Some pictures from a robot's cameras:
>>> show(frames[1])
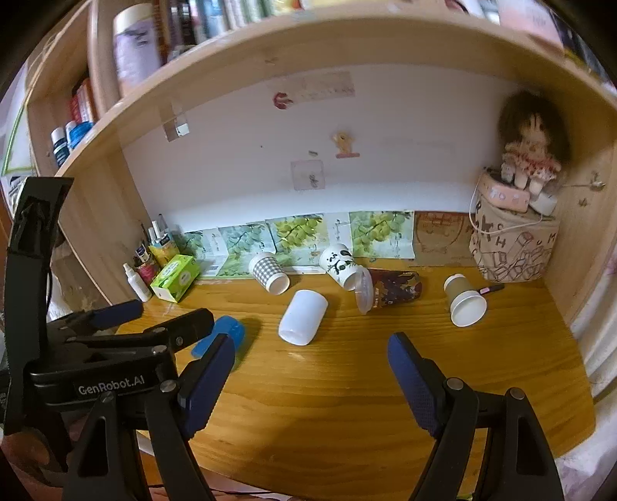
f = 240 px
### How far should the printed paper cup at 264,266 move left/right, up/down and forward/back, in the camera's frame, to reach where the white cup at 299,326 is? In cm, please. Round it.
8 right, 10 down, 12 back

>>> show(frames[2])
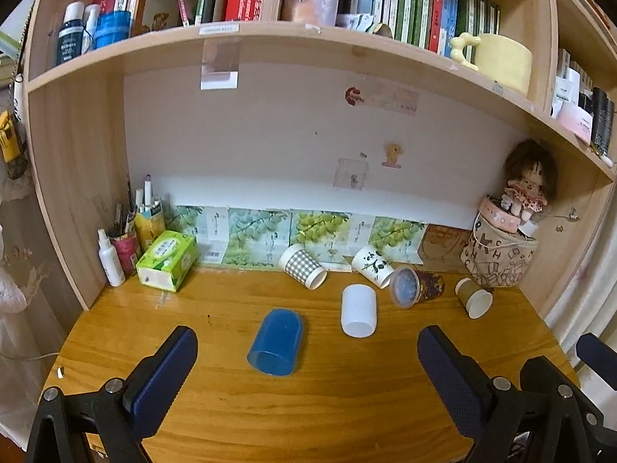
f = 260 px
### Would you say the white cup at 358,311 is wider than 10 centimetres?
no

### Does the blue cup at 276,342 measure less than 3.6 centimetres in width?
no

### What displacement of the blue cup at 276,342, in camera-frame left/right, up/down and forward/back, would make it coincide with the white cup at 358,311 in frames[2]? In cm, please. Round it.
13 right, 3 up, 7 forward

